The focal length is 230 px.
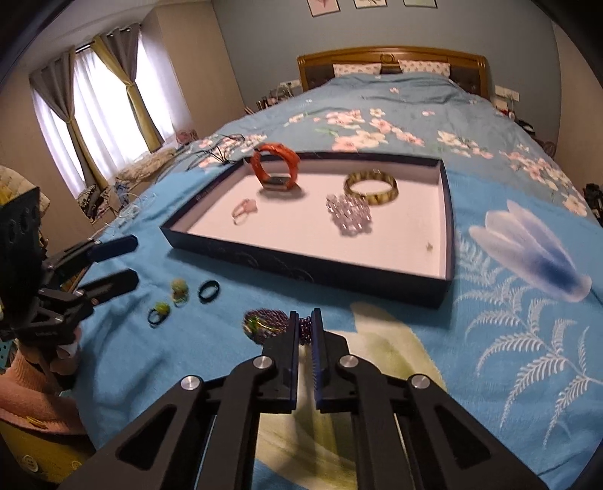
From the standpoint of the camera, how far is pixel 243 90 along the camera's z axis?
7.476 feet

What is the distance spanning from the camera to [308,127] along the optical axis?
23.26 inches

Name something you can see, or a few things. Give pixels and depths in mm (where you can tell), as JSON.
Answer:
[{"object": "crystal bracelet", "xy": [349, 215]}, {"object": "blue blanket", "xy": [509, 320]}, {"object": "tray", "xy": [309, 270], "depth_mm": 166}]

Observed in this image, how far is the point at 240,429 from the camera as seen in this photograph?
47mm

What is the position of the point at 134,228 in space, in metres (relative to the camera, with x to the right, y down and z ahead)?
(-0.304, -0.058, 0.336)

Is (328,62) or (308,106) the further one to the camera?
(328,62)

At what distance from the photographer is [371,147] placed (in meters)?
0.47

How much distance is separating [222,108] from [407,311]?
9.681 ft

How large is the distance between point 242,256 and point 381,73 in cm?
213.6

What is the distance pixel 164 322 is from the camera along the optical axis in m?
0.18

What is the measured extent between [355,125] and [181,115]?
7.704 ft

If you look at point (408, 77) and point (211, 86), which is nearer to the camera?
point (408, 77)

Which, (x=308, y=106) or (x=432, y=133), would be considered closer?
(x=432, y=133)

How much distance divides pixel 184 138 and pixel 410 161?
8.834 ft

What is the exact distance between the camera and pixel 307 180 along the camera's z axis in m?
0.29

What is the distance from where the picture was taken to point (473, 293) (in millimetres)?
136

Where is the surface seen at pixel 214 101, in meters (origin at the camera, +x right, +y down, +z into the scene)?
(-1.022, -1.853, 2.071)

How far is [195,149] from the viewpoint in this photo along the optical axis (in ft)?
3.19
